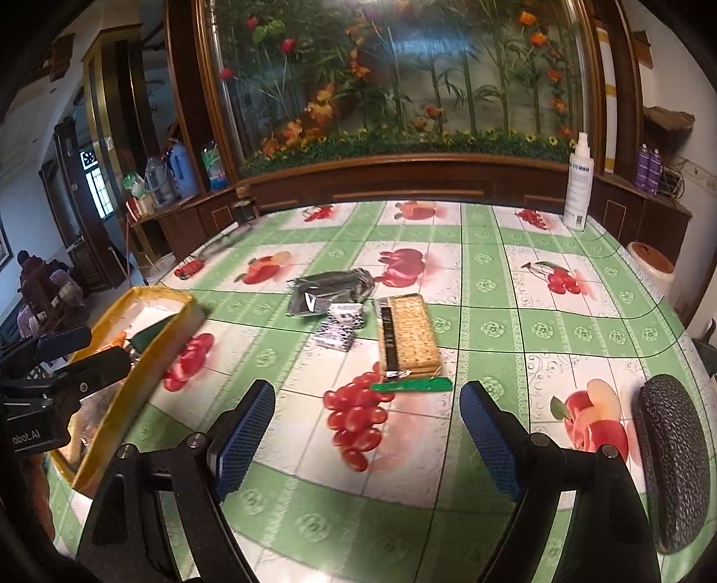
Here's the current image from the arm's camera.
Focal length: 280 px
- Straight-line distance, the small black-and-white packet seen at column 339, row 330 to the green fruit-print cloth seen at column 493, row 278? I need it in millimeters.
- 186 millimeters
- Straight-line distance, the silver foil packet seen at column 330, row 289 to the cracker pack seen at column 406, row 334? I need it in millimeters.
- 96 millimeters
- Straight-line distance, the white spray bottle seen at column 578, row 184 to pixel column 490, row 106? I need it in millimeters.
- 858 millimeters
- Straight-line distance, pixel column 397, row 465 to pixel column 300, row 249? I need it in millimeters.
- 349 millimeters
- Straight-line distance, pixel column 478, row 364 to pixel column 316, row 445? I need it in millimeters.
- 142 millimeters
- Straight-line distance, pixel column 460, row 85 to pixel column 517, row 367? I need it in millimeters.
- 1181 millimeters
